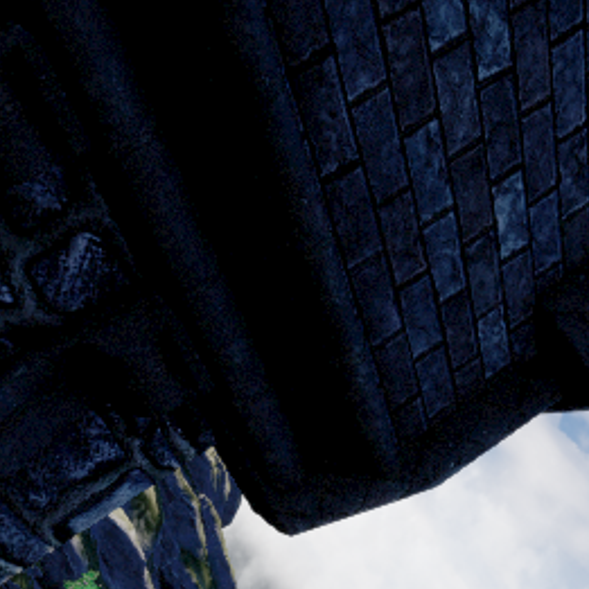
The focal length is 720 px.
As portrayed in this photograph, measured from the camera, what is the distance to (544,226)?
2900 mm

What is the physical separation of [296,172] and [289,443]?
1.20 m

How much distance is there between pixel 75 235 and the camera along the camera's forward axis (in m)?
2.41

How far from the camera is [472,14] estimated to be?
2.24 metres

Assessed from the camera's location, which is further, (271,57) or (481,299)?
(481,299)

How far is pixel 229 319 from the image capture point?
2.39 m

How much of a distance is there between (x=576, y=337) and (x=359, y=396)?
0.98 meters

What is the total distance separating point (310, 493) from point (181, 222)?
4.61 feet

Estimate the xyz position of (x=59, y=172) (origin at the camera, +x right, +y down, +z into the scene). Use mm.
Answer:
(-770, -398, 2278)

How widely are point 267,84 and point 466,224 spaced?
3.45 feet

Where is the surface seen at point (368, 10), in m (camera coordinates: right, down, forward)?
(0.20, -0.79, 2.05)

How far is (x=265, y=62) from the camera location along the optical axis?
1.88 meters

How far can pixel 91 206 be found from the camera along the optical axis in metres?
2.39

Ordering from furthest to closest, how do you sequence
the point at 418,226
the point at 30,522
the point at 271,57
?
the point at 30,522, the point at 418,226, the point at 271,57

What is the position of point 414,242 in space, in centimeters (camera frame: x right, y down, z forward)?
(40, -18, 257)

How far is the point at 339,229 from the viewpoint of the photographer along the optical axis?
7.75 feet

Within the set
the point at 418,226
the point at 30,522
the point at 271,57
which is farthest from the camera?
the point at 30,522

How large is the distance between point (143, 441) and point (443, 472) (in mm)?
1261

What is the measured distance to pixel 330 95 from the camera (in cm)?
211

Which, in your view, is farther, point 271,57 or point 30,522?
point 30,522

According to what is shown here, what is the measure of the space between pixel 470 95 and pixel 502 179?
383 millimetres

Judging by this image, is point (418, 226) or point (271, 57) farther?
point (418, 226)

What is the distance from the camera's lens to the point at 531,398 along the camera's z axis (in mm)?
3241
